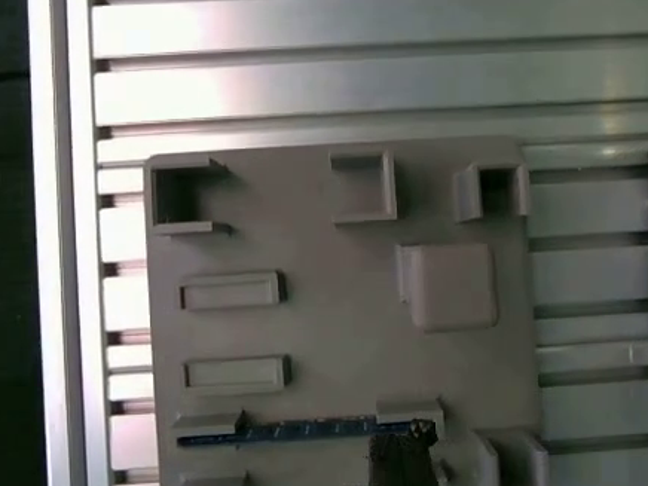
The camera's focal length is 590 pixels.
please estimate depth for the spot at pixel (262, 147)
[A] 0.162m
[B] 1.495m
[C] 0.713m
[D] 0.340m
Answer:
[D]
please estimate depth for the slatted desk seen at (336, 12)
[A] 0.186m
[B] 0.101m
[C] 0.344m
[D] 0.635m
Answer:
[C]
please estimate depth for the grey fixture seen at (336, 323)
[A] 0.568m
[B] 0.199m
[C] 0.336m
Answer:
[C]
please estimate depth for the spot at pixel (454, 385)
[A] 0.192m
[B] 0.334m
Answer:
[B]
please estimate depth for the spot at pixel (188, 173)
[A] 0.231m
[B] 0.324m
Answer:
[B]
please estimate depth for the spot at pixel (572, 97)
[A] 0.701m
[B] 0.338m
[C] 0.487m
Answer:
[B]
